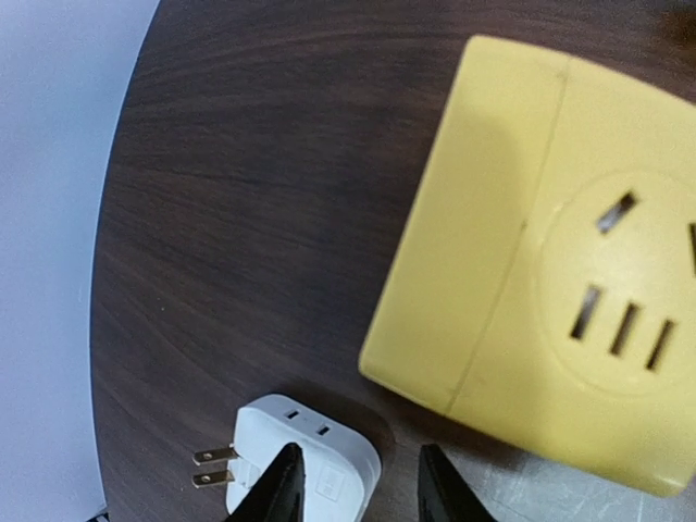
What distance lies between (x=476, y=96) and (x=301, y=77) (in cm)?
10.0

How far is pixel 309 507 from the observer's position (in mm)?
112

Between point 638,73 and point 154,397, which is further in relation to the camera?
point 154,397

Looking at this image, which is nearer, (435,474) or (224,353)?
(435,474)

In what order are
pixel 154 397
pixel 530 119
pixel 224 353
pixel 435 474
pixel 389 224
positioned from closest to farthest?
pixel 530 119, pixel 435 474, pixel 389 224, pixel 224 353, pixel 154 397

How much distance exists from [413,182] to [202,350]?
0.113m

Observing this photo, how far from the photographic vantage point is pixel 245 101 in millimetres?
136

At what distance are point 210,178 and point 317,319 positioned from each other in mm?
76

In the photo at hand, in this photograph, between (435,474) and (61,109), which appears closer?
(435,474)

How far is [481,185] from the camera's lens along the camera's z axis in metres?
0.047

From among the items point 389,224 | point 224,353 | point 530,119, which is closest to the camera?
point 530,119

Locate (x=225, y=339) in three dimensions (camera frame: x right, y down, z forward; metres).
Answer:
(-0.055, 0.028, 0.143)

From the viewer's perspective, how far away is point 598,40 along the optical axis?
85 millimetres

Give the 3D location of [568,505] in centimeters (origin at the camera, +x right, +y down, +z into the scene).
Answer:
(7.2, 7.9, 9.3)

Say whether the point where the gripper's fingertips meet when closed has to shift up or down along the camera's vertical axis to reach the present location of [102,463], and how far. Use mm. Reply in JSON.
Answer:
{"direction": "down", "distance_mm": 92}

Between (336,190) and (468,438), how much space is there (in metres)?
0.093

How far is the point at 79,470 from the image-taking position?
0.250 m

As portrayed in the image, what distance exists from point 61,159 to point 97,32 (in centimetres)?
9.5

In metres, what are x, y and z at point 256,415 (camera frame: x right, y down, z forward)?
(-0.036, 0.051, 0.120)

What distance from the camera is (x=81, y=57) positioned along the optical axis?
0.174 m

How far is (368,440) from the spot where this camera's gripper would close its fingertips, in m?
0.028

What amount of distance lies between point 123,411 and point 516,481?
21.3cm

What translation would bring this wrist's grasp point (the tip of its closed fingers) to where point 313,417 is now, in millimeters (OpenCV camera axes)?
(-17, -1, 30)

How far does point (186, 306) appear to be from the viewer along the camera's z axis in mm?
152

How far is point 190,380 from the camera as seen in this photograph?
0.504 ft

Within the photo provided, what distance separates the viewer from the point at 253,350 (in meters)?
0.138

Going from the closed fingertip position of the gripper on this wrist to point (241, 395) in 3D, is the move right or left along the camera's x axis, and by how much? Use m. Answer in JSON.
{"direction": "left", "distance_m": 0.049}
